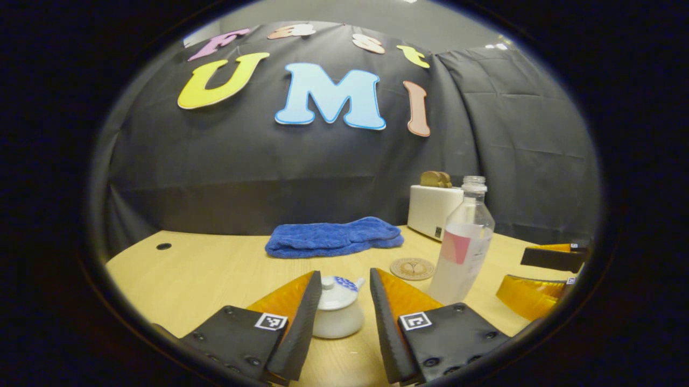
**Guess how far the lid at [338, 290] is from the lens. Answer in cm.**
14.4 centimetres.

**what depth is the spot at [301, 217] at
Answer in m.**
0.524 metres.

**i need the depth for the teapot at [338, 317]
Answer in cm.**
12.7 centimetres.

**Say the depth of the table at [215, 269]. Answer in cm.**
25.4 centimetres.

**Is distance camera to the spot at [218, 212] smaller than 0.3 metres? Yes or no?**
No.

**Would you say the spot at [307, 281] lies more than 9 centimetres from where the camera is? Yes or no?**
Yes.

